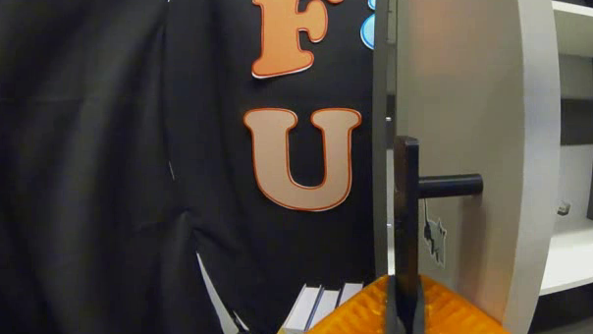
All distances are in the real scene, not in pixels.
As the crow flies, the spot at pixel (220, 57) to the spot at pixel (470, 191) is 301 mm.
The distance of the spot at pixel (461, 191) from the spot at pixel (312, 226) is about 250 mm.
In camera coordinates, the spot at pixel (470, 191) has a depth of 92 mm.
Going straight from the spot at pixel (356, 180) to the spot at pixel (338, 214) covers 47 mm.
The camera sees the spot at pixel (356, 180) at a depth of 307 mm.
